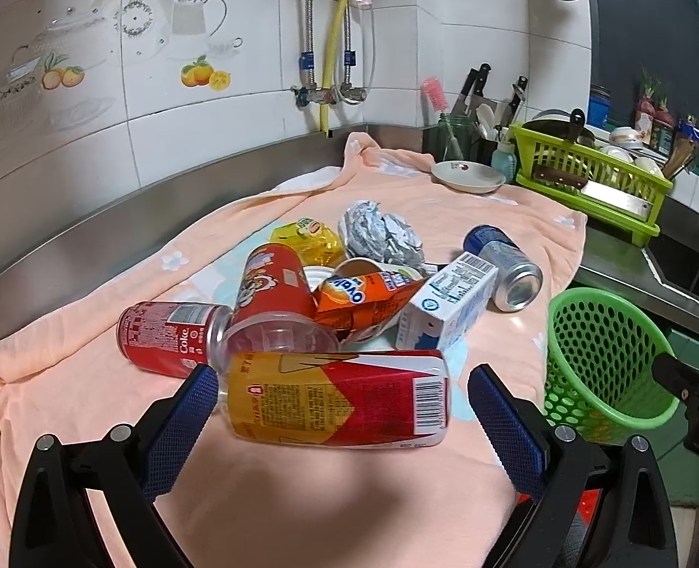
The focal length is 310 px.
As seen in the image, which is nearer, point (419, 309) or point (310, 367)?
point (310, 367)

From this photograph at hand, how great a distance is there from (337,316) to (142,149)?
40.3 cm

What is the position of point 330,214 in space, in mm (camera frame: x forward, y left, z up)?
(543, 33, 124)

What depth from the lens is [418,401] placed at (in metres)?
0.173

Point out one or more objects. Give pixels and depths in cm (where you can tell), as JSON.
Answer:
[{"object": "milk carton", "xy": [452, 301], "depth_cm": 24.7}, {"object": "foil ball", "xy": [381, 235], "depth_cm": 31.1}, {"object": "peach towel", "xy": [88, 397], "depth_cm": 21.4}, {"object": "Coke can", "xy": [169, 336], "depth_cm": 21.8}, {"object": "silver can", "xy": [507, 266], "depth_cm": 30.2}, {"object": "clear cup", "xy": [280, 341]}]

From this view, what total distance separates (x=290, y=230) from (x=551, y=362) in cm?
36.6

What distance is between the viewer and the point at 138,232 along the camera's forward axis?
14.87 inches

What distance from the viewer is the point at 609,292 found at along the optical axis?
405mm

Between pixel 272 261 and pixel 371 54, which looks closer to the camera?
pixel 272 261

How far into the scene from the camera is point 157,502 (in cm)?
15.3

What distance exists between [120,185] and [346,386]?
421 millimetres

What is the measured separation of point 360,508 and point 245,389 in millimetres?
112

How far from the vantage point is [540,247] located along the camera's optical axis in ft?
1.474

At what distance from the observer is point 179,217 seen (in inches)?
17.10

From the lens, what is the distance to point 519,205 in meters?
0.573

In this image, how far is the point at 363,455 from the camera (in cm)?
20.4

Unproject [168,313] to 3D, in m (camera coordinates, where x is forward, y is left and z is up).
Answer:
(0.233, 0.154, -0.025)

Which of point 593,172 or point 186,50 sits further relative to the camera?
point 593,172
